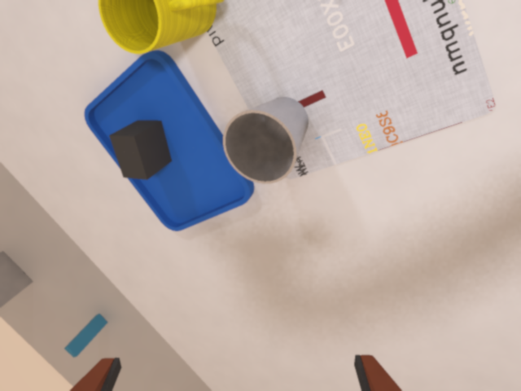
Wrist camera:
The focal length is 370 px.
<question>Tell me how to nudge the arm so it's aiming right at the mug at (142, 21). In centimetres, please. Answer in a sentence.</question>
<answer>Translate 12.4 centimeters left and 12.5 centimeters up.</answer>
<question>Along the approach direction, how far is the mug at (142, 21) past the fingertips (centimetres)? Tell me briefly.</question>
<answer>The mug at (142, 21): 36.1 centimeters.</answer>
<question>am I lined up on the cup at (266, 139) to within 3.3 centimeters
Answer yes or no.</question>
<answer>yes</answer>
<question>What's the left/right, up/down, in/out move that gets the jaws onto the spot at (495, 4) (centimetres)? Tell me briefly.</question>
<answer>Estimate: 22.5 centimeters right, 13.8 centimeters up and 27.6 centimeters forward.</answer>
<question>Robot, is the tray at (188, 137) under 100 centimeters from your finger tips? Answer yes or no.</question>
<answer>yes</answer>
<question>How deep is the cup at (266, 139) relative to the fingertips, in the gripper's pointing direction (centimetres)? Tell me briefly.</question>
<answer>Close to 36.2 centimeters.</answer>
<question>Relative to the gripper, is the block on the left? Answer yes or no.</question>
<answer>yes</answer>
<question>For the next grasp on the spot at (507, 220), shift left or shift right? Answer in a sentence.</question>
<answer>The answer is right.</answer>
